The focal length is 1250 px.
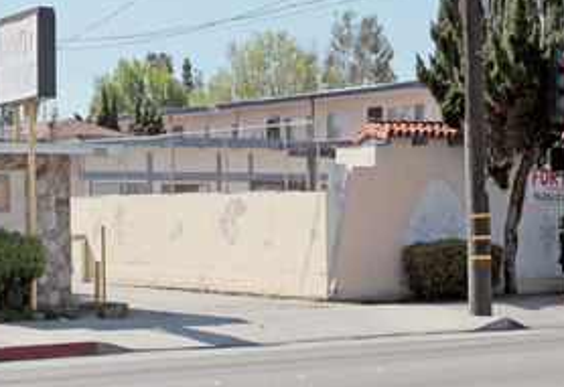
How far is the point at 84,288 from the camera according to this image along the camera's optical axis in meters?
27.3

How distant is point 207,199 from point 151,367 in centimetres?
1224

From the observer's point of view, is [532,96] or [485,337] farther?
[532,96]

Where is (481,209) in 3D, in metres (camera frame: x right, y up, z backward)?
(3.15, -0.26, -20.41)

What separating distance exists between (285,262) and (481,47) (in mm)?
5805

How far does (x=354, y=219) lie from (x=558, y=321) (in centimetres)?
410

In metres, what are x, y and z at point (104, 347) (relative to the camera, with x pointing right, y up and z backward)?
(-2.34, -2.04, -16.48)

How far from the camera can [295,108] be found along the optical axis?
50131 millimetres

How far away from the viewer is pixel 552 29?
66379 millimetres

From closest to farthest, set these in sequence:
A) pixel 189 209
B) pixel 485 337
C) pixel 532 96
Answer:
pixel 485 337 → pixel 532 96 → pixel 189 209

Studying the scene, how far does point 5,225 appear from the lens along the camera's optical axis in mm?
19875

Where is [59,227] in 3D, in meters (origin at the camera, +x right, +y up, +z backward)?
(-3.62, -0.57, -20.27)

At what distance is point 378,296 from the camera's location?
76.7 feet

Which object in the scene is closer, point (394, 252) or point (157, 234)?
point (394, 252)

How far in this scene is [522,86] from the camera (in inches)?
887

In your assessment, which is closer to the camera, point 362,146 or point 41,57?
point 41,57

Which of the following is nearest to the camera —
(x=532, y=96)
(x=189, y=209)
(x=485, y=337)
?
(x=485, y=337)

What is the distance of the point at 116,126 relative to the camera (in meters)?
58.8

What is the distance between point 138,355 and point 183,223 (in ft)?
36.9

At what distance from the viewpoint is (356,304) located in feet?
73.9

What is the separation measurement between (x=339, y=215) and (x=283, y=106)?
27.6 meters

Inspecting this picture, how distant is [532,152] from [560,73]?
2.83 metres

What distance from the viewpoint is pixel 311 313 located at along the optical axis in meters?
20.8
